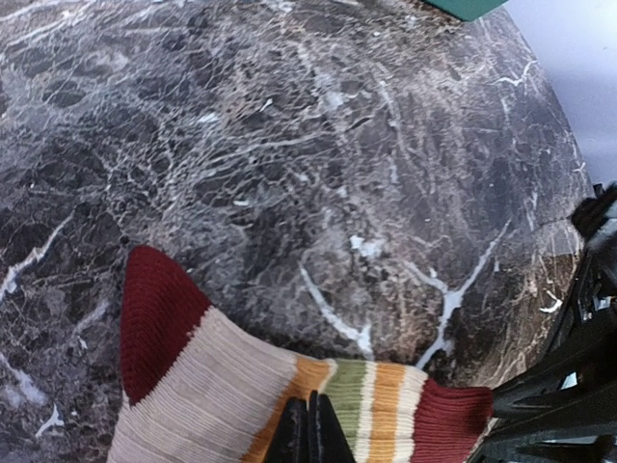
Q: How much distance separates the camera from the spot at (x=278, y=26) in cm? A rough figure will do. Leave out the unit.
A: 16
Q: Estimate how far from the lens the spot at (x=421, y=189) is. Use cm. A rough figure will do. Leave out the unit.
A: 18
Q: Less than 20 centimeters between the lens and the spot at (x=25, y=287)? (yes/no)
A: yes
